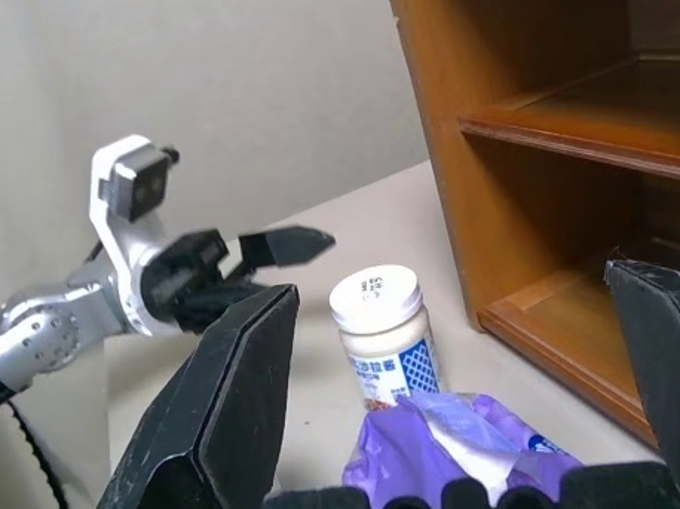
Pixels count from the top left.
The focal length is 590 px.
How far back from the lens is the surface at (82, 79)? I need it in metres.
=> That's 0.826m.
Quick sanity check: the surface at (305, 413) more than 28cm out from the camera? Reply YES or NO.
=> YES
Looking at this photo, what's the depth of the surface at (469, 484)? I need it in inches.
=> 2.6in or so.
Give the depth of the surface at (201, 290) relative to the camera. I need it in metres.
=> Close to 0.365m.
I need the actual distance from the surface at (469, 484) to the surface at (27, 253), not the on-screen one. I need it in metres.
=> approx 0.939m
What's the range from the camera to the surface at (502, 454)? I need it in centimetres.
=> Depth: 22.6cm.
